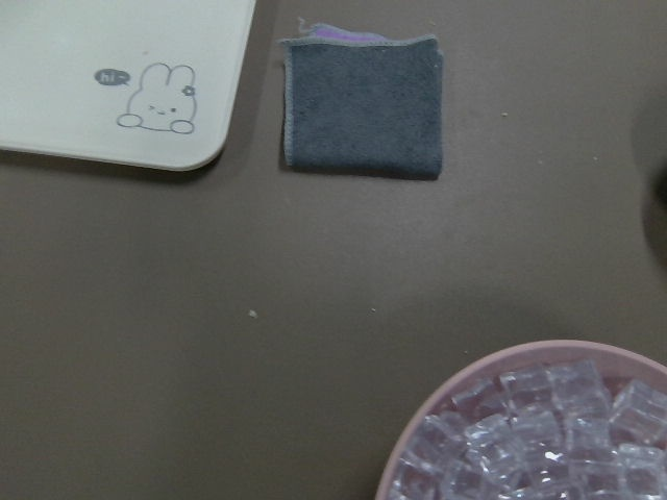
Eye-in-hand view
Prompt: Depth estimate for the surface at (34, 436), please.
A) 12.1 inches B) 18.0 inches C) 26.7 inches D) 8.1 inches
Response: A

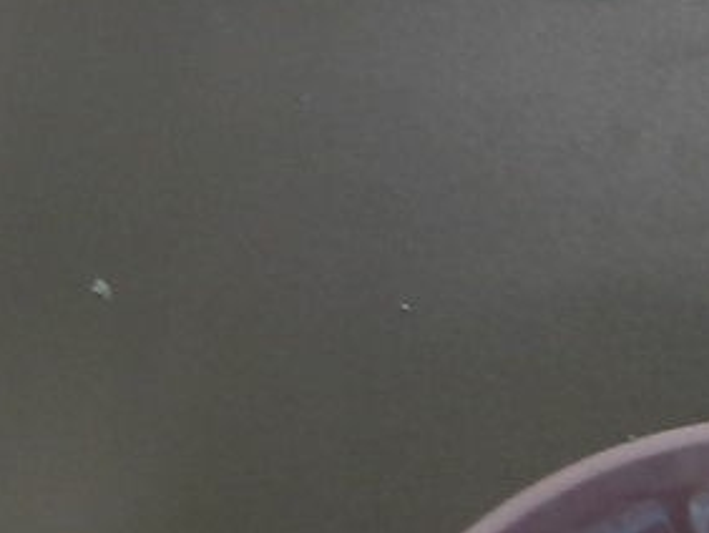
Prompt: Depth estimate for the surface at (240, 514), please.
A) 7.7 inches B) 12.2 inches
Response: B

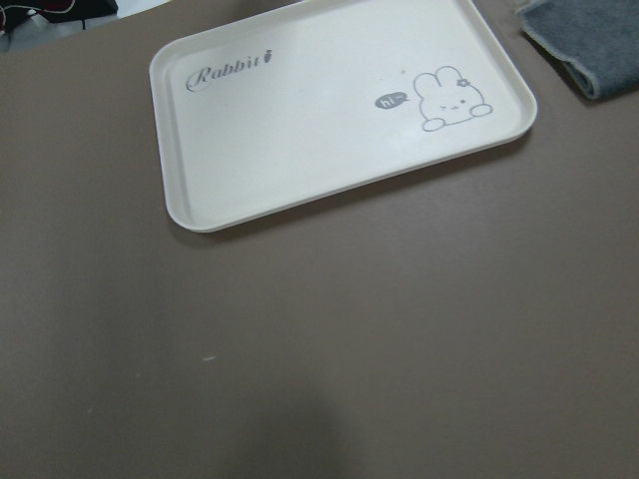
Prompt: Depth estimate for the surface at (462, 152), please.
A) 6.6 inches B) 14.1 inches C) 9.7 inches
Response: B

